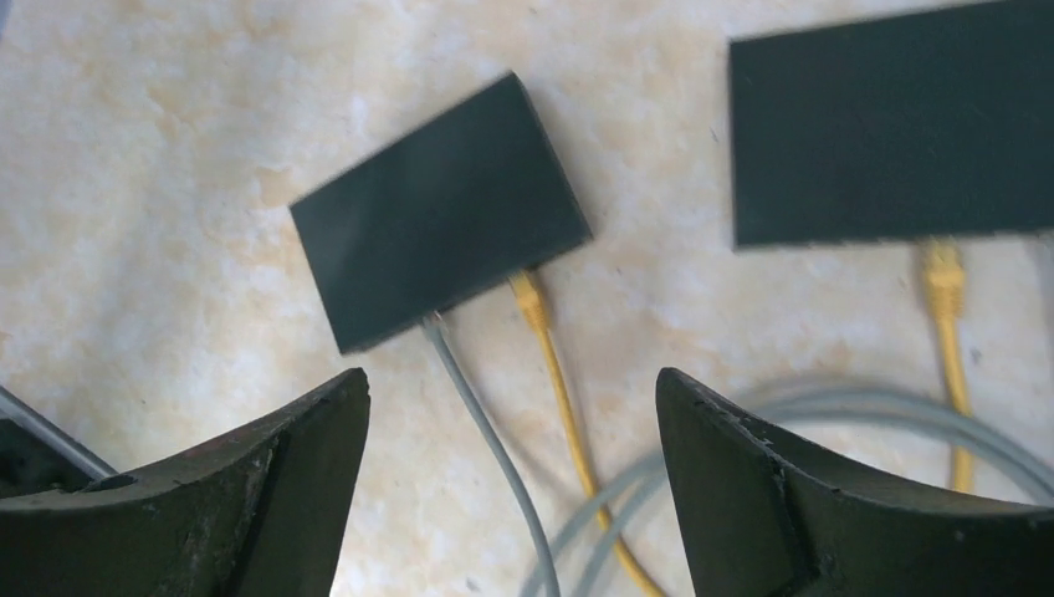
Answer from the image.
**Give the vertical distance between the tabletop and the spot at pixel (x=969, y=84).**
2.6 cm.

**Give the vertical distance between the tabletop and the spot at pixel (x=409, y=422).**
0.0 cm.

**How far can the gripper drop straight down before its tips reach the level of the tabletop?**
14.9 cm.

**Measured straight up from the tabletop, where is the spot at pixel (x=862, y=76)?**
2.6 cm.

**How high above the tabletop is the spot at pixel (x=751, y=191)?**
2.6 cm.

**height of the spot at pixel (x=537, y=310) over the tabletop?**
1.7 cm.

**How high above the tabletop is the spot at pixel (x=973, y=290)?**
0.0 cm.

